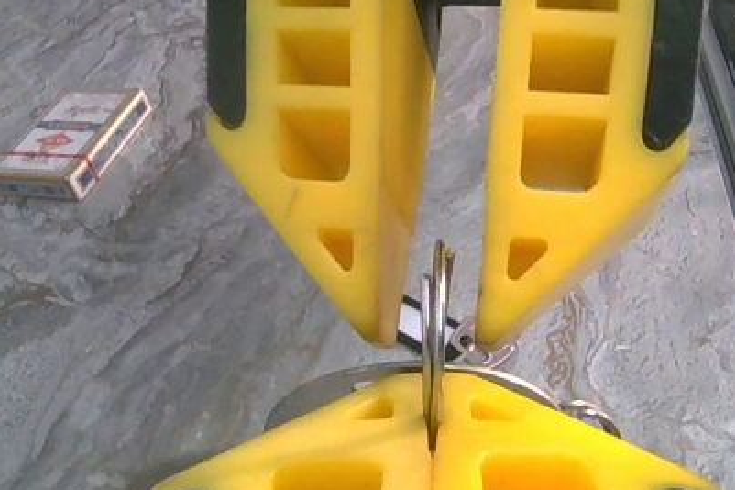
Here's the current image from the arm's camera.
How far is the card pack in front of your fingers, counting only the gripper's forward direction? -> 12.5 inches
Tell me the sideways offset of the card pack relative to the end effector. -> left: 8.4 inches
